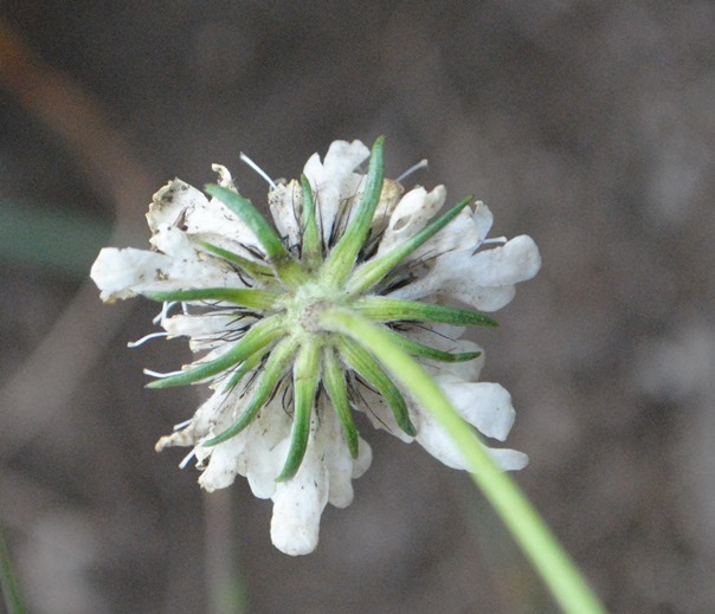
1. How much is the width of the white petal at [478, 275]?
around 0.005 meters
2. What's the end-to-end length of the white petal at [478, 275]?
around 0.012 meters
